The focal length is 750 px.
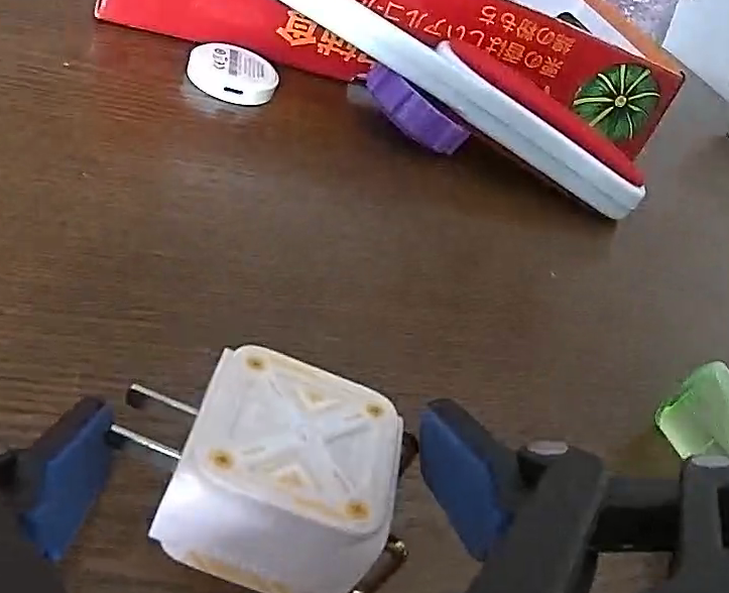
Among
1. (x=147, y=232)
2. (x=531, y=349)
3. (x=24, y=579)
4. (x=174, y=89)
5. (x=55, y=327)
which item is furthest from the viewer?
(x=174, y=89)

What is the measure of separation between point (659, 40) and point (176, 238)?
0.68m

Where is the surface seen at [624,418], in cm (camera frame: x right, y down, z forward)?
(9.1, 4.3, 25.1)

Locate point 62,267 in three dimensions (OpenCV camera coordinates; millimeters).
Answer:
(-83, -7, 195)

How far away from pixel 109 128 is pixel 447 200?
142 millimetres

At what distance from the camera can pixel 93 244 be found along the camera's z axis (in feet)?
0.68

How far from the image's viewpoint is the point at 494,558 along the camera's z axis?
0.256 feet

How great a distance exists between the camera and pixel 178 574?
0.476ft

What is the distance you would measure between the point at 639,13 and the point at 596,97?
0.38 meters

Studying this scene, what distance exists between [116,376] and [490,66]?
0.778 feet

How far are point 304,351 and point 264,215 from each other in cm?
6.3

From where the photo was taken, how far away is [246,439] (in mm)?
135

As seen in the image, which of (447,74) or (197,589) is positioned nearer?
(197,589)

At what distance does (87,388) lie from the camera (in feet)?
0.56

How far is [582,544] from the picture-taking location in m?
0.08

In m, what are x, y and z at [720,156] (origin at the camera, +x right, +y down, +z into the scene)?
(0.307, -0.112, 0.587)

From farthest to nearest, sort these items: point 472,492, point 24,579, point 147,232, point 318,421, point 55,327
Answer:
point 147,232, point 55,327, point 318,421, point 472,492, point 24,579

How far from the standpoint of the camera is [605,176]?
1.130ft

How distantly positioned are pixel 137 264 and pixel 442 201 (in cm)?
14.6

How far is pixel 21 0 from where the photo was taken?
30.4 centimetres

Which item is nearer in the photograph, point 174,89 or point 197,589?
point 197,589

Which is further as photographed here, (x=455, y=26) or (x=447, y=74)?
(x=455, y=26)

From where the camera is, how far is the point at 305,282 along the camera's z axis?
0.773 ft
